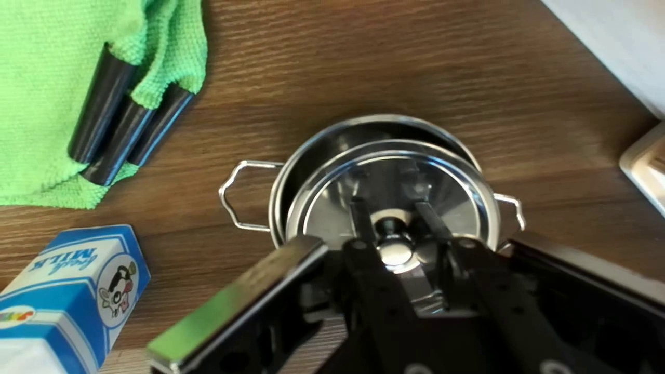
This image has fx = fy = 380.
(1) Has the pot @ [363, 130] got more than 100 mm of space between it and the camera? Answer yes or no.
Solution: Yes.
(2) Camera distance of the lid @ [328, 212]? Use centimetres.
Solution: Around 16.6 cm.
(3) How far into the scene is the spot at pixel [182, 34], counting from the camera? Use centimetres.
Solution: Around 15.6 cm.
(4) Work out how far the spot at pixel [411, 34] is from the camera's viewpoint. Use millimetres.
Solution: Around 169 mm.
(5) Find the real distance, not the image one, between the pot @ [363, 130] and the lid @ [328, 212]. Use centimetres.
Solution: Around 3.8 cm.
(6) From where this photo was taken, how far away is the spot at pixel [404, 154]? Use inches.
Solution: Around 6.1 in.
